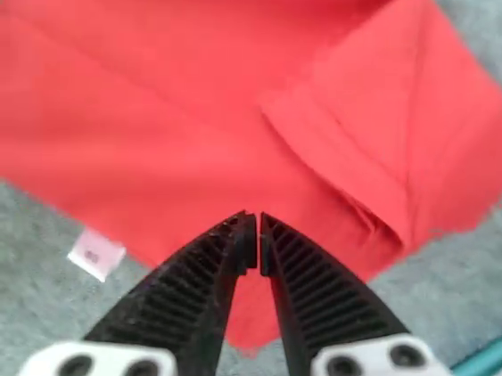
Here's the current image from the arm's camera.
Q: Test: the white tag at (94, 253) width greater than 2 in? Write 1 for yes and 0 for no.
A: 0
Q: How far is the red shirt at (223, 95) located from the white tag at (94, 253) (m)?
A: Roughly 0.095 m.
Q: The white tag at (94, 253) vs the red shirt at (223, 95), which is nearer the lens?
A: The red shirt.
